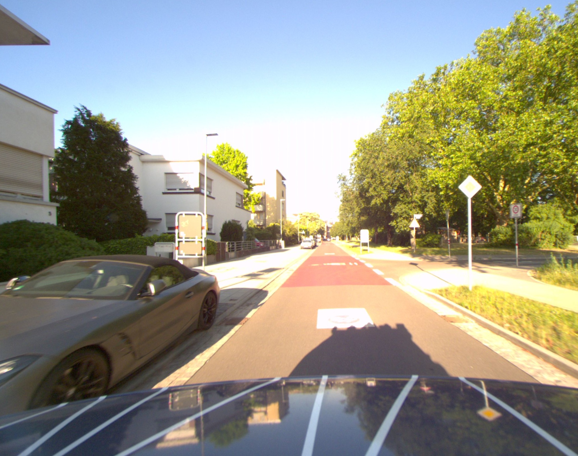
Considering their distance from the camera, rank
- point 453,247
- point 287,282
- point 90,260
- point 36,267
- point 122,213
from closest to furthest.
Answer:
point 36,267, point 90,260, point 287,282, point 122,213, point 453,247

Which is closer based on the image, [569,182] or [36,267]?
[36,267]

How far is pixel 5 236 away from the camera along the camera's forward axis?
834 centimetres

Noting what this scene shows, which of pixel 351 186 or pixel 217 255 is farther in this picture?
pixel 351 186

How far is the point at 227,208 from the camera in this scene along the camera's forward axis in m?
27.0

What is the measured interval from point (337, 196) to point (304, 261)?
11.5m

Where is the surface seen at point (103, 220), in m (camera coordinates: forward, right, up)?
(14.71, -8.99, 0.31)

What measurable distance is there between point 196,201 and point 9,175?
1193cm

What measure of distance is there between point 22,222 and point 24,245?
6.81 ft

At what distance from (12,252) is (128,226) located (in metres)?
7.52

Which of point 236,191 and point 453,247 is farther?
point 236,191

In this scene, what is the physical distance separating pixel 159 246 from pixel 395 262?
39.2 feet

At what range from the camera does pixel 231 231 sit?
22081 mm

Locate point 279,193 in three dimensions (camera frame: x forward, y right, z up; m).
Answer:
(56.79, -1.33, 7.18)

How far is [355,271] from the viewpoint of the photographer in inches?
444

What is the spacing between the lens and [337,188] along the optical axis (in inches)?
1080

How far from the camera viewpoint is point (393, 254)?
20171mm

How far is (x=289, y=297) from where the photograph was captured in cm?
771

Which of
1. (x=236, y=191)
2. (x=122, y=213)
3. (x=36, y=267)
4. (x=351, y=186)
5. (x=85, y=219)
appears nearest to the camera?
(x=36, y=267)

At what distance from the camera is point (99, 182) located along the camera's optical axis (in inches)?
579

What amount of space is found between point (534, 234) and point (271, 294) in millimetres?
25021

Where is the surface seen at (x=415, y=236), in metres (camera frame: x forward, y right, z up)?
(29.35, 15.04, -0.96)

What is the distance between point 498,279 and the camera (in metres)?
7.54
